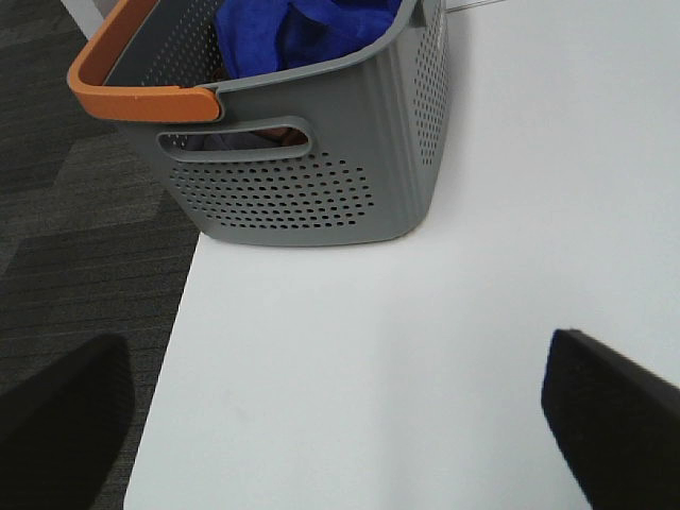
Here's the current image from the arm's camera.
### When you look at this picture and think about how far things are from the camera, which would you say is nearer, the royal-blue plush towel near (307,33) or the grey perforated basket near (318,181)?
grey perforated basket

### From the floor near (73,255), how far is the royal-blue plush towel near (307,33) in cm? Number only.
135.4

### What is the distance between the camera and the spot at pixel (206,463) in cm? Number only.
38.2

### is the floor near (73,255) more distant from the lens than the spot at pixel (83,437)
Yes.

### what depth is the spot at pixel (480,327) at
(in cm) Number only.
39.4

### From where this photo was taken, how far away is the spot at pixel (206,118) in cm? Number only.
35.4

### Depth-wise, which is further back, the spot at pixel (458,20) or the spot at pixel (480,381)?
spot at pixel (458,20)

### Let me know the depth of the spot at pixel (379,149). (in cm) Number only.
37.8

